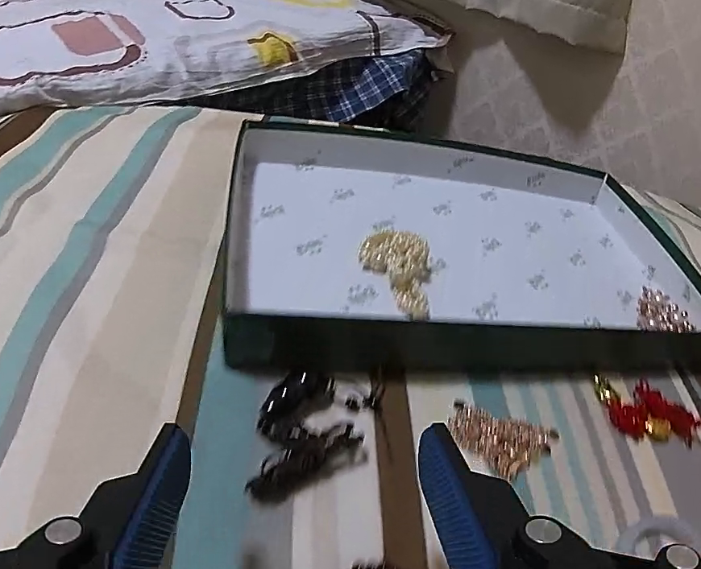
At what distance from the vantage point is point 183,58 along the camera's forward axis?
2.059 feet

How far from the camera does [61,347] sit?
0.20 meters

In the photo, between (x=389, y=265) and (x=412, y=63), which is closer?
(x=389, y=265)

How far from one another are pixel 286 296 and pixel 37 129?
32.3 cm

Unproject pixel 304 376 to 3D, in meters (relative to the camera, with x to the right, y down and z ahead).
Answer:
(-0.018, 0.038, 0.201)

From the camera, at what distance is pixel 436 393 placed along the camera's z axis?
0.22m

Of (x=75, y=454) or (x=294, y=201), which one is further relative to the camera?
(x=294, y=201)

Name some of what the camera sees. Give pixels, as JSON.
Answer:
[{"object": "black bead string", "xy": [300, 440]}, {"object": "rose-gold chain", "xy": [499, 440]}]

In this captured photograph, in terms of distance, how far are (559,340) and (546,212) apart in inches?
7.82

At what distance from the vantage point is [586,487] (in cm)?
19.3

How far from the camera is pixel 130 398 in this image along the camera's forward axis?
18.7cm

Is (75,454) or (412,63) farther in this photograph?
(412,63)

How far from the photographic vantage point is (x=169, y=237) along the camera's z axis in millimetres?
277

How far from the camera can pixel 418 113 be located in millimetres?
1106

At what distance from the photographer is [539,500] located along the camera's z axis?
0.18m

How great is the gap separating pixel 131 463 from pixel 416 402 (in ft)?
0.41

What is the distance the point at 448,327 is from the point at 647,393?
135mm

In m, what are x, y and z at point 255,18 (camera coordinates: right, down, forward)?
(-0.152, -0.461, 0.756)
